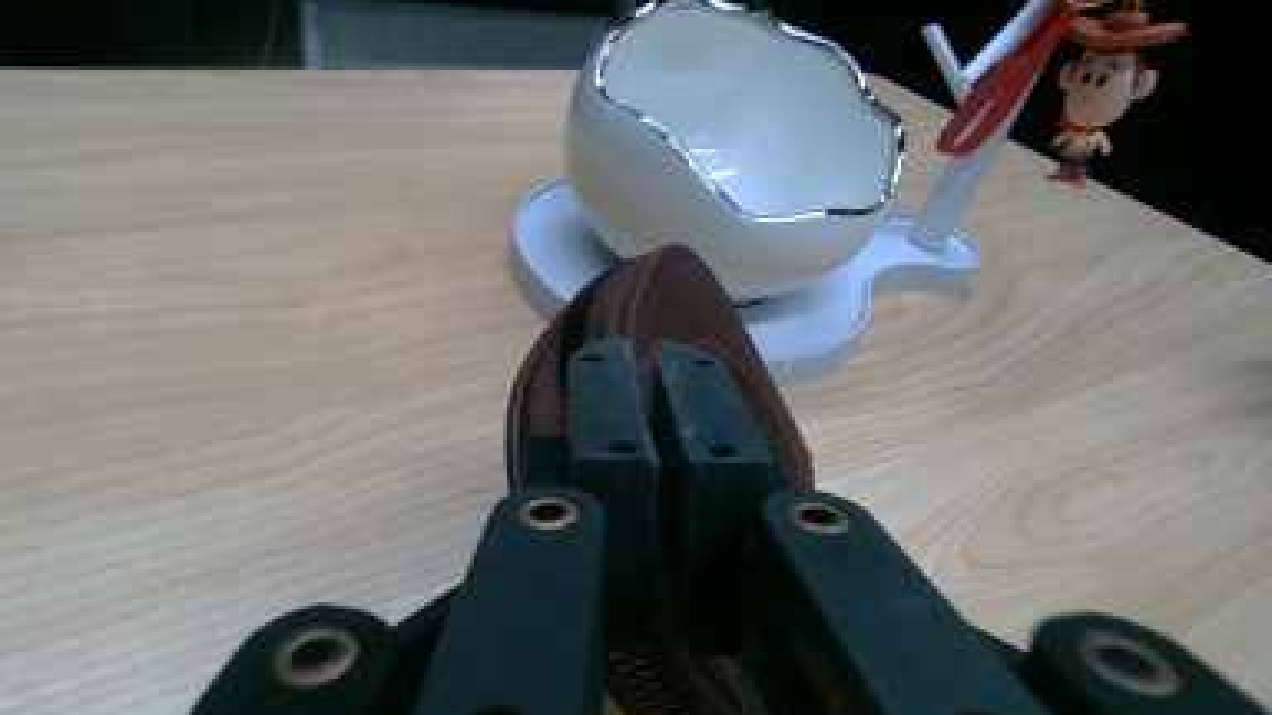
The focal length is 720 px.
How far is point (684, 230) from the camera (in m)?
0.258
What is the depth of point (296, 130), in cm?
40.7
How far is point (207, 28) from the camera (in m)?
1.608
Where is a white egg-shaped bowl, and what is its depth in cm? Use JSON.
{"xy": [737, 140], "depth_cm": 34.6}
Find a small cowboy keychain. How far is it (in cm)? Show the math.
Pixel: (1108, 77)
Edges: (1060, 66), (1131, 103)
Size in pixels = √((1131 − 1060)² + (103 − 66)²) = 80 px
Actual size ≈ 3.4 cm
Distance from the camera = focal length × actual size / size in pixels = 720 × 3.4 / 80 = 30.6 cm
